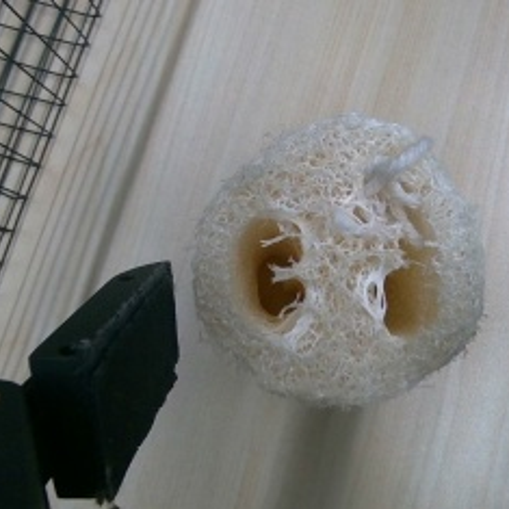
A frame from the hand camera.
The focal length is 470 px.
[request] Does the loofah sponge measure less than 3 cm from side to side?
Options: Yes | No
[reply] No
[request] Looking at this photo, what's the depth of the loofah sponge?
Options: 9.5 cm | 2.7 cm | 5.0 cm
[reply] 9.5 cm
